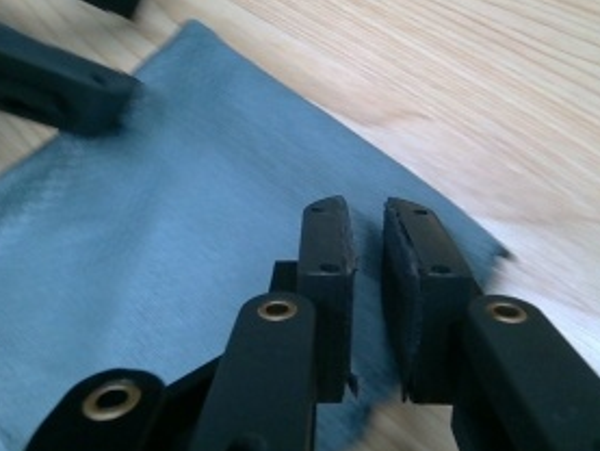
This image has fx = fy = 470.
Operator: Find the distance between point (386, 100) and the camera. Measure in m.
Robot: 0.138
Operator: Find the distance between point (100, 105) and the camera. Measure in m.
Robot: 0.136
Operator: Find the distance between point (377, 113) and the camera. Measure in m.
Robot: 0.136
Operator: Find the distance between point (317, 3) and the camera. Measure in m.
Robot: 0.163
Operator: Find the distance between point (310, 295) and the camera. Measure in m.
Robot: 0.072
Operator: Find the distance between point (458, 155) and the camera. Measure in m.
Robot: 0.125
